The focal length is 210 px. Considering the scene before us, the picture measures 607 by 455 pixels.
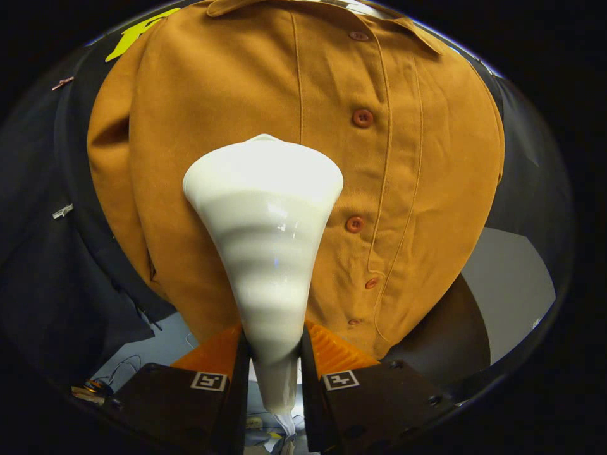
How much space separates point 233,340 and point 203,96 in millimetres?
185

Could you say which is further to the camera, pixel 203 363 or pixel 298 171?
pixel 298 171

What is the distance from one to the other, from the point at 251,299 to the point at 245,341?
1.39 inches

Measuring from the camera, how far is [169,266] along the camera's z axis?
160mm

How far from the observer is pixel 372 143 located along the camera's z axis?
0.449ft

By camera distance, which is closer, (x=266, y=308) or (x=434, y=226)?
(x=266, y=308)

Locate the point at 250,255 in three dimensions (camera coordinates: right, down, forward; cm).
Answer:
(-2.9, 1.8, 11.0)

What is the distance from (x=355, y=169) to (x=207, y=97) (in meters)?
0.122

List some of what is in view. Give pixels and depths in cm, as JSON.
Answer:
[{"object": "garment steamer", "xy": [264, 222], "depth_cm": 11.2}, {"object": "hanging shirt", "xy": [423, 158], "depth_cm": 14.4}]

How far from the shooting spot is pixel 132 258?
0.162 meters

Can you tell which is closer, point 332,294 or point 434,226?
point 434,226

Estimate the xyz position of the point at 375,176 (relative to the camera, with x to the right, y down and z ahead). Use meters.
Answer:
(0.057, -0.045, 0.151)

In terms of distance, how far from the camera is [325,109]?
0.402 ft

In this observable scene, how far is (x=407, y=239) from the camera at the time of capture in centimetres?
18.4

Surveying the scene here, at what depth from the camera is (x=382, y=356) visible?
0.935 feet

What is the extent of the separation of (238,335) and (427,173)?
0.205 meters

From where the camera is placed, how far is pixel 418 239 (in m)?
0.185

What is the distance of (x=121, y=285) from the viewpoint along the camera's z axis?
0.633 meters
